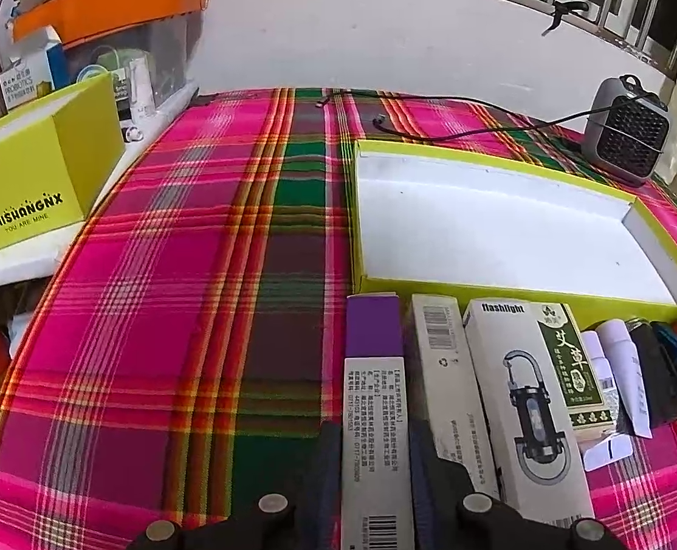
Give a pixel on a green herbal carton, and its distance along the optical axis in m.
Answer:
(572, 375), 0.131 m

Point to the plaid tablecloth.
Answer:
[184,284]

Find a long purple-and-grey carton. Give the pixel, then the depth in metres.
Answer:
[375, 454], 0.102 metres

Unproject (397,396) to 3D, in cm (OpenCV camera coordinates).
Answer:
(1.9, 4.0, 11.6)

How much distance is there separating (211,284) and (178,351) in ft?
0.15

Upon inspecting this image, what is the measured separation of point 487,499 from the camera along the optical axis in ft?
0.22

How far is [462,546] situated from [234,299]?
6.56 inches

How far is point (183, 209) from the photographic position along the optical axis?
0.26 meters

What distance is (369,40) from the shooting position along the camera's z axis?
0.58m

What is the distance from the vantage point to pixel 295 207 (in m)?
0.26

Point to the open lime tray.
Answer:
(531, 296)

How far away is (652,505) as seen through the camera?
109 mm

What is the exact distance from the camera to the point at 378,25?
0.56 m

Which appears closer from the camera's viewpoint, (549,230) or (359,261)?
(359,261)

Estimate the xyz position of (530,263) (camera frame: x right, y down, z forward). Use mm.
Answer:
(128, -11, 227)

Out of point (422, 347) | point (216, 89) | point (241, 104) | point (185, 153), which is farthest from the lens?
point (216, 89)

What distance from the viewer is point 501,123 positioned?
1.490 ft

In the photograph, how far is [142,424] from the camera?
143 mm

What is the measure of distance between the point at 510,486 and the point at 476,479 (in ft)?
0.04

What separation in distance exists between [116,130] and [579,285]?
17.53 inches

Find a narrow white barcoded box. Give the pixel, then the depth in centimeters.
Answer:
(449, 386), 12.6 centimeters

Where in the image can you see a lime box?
[8, 199]

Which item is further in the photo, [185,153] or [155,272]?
[185,153]
